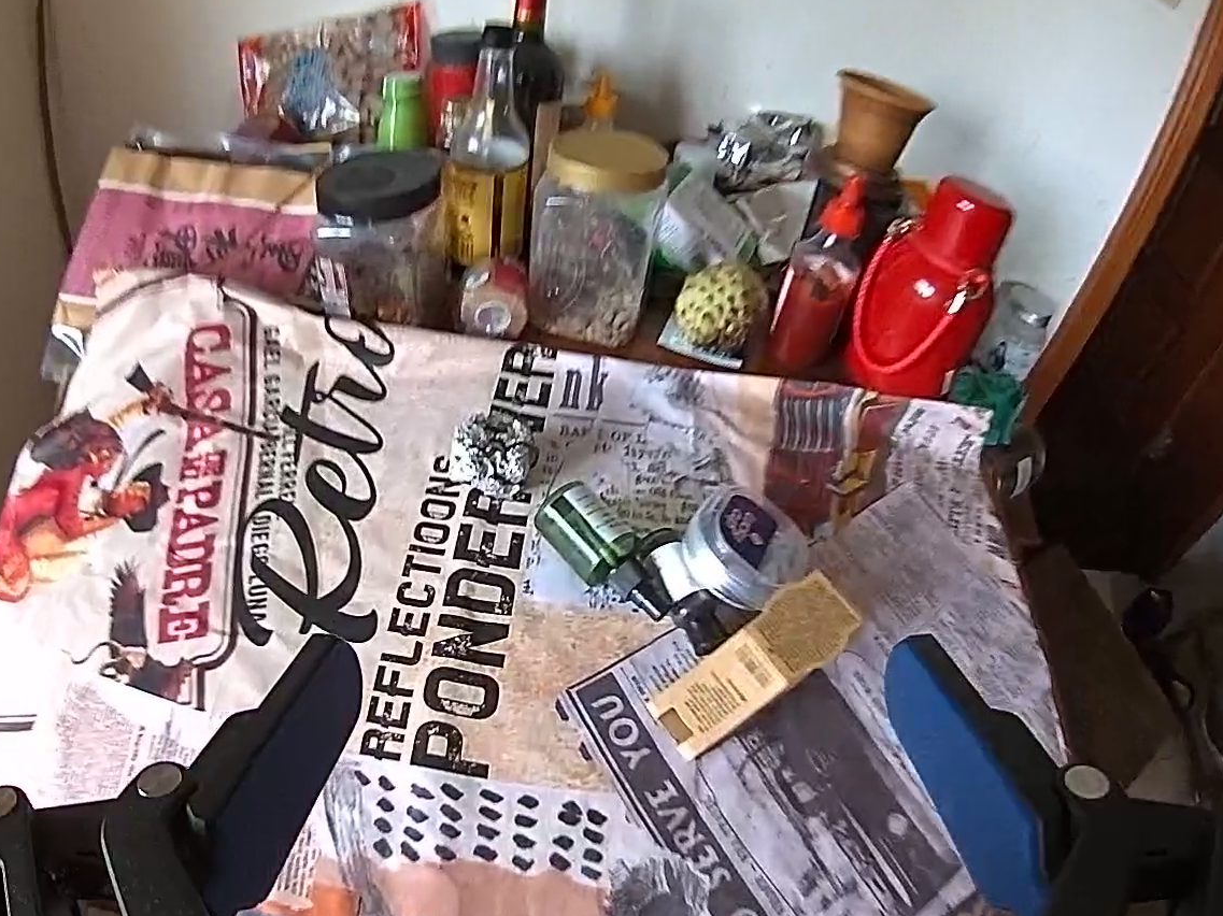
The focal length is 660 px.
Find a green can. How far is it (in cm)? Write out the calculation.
Pixel: (582, 529)
Edges: (547, 497), (618, 565)
Apparent span = √((618 − 547)² + (565 − 497)²) = 98 px
Real span ≈ 5.7 cm
Depth = focal length × real span / apparent span = 660 × 5.7 / 98 = 38.4 cm
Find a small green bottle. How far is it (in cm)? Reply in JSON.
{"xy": [403, 92], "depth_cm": 53.5}
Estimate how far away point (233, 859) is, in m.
0.062
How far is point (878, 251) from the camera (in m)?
0.485
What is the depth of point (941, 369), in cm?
47.1
